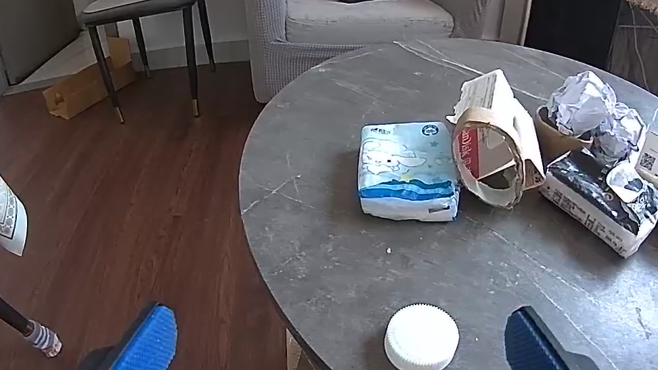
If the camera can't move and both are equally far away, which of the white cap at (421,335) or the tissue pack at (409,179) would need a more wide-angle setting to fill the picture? the tissue pack
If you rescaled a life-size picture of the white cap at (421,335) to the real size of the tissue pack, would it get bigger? yes
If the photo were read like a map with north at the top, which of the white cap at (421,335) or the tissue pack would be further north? the tissue pack
